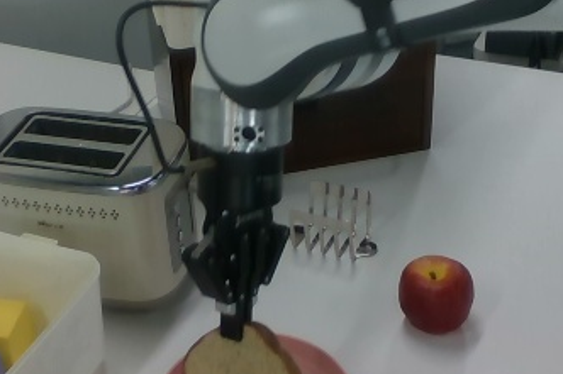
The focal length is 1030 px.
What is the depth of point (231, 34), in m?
0.715
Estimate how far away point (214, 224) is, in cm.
87.6
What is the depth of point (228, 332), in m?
0.912
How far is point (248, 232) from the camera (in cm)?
88.6
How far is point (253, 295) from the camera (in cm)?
91.9
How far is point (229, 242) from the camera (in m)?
0.881
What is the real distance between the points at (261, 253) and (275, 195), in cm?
6.3
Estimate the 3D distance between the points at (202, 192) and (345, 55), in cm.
23.6
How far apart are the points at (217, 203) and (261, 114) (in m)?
0.087
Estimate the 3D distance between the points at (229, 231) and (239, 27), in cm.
22.7
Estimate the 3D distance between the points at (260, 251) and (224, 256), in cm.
4.0
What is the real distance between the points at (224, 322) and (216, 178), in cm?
13.6
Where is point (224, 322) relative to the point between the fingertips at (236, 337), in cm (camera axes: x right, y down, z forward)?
-1.1, -1.6, -1.6
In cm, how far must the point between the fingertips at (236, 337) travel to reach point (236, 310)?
3.2
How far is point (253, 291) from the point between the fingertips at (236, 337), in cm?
4.6
